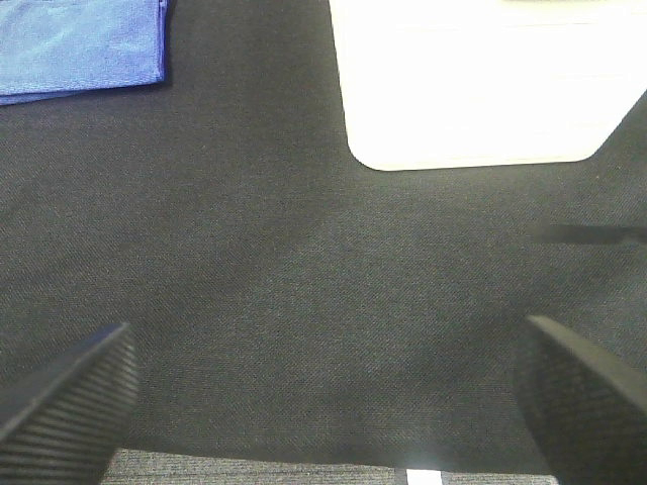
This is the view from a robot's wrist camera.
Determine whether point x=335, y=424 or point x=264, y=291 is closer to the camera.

Point x=335, y=424

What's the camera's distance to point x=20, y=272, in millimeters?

374 mm

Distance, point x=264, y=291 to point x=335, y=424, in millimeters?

103 mm

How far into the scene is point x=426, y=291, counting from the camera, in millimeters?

359 mm

